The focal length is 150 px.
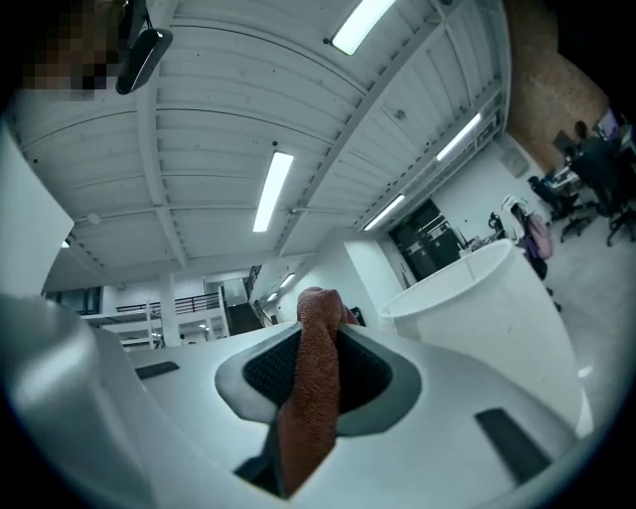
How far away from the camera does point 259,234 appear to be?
2.868 metres

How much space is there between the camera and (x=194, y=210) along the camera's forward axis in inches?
68.18

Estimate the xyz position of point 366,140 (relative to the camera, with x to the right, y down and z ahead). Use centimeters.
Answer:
(68.8, -161.1, 186.0)

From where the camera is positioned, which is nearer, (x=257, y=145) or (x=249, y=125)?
(x=249, y=125)

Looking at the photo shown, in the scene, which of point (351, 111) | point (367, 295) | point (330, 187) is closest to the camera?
point (351, 111)

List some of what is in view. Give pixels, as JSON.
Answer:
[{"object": "lamp shade", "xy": [492, 308]}, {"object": "cloth", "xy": [312, 398]}]

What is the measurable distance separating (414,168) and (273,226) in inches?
126.71

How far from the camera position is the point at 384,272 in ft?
12.293

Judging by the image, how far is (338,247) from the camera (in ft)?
12.111

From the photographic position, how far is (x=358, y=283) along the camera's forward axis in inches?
129.55

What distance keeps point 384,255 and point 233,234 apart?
387.1cm

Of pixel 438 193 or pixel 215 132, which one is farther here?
pixel 438 193

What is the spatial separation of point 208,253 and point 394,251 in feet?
17.305

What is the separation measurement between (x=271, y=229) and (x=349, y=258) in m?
1.856

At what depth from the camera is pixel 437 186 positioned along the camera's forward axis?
3402 millimetres

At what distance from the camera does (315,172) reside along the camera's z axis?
208.5 centimetres

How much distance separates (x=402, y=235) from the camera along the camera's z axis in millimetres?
4779

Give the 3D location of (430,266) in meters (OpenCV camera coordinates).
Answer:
(3.593, 0.541, 4.163)
